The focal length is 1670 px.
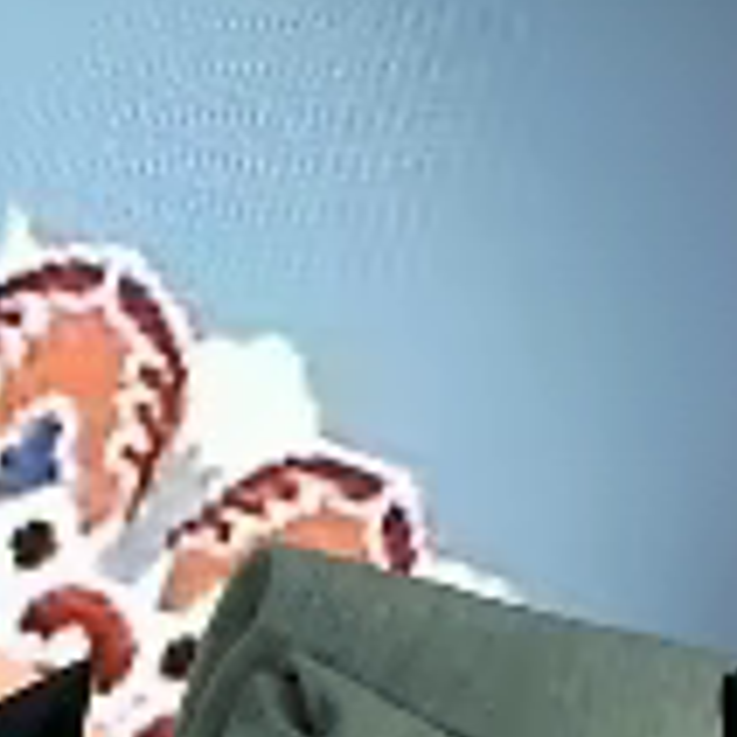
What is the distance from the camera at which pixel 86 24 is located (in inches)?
11.14

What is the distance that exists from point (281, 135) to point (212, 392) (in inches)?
1.81

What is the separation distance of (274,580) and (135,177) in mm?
74

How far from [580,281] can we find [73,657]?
112 mm

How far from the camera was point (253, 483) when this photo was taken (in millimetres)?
292

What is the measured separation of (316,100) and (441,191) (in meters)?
0.027

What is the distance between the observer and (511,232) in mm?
301

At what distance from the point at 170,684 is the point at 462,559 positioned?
57 millimetres

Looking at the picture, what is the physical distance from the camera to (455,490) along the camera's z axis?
300mm

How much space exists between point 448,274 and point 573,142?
0.033 metres

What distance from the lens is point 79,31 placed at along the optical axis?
283 millimetres

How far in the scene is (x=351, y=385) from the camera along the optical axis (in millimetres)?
295

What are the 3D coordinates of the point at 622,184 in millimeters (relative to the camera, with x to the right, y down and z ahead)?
(46, -33, 305)

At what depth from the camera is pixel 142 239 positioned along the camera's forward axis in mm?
286

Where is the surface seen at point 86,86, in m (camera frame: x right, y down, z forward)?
(-0.047, -0.047, 0.283)

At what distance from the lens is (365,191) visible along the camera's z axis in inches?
11.58

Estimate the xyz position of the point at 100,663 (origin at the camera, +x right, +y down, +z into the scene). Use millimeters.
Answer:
(-46, 51, 286)

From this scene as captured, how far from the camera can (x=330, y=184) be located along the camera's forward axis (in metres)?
0.293
